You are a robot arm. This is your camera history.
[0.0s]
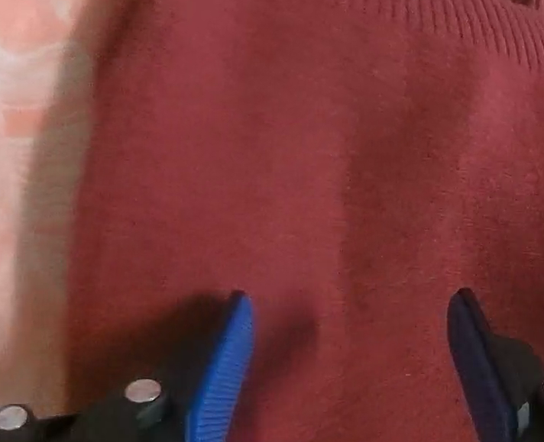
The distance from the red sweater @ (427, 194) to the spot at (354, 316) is 54 millimeters.
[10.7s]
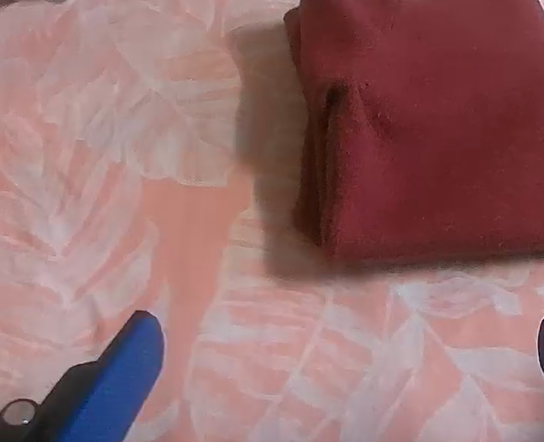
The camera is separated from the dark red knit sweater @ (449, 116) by 292 millimeters.
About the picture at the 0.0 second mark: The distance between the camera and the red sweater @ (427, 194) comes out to 168 millimeters.
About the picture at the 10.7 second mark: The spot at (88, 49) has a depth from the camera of 450 millimeters.
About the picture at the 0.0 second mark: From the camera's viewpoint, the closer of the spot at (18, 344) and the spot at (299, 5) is the spot at (18, 344).
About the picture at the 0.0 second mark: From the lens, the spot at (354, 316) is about 154 millimeters away.
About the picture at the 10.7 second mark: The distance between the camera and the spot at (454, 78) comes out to 303 millimeters.
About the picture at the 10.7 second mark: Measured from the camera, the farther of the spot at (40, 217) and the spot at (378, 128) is the spot at (40, 217).
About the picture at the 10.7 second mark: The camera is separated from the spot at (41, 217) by 335 millimeters.
